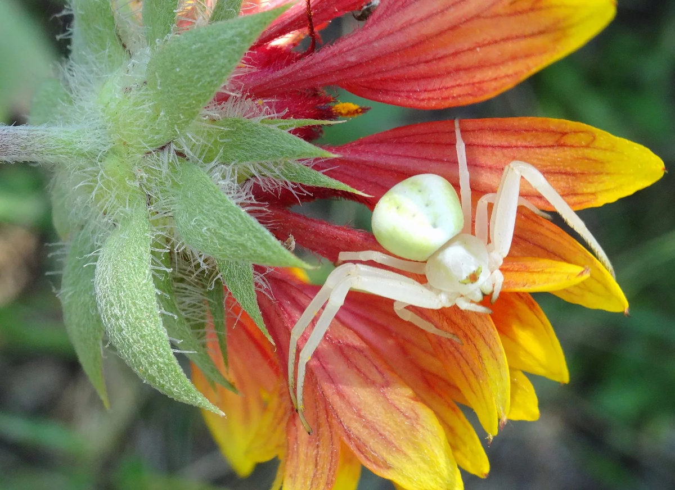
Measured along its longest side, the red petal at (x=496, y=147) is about 2.2 cm.
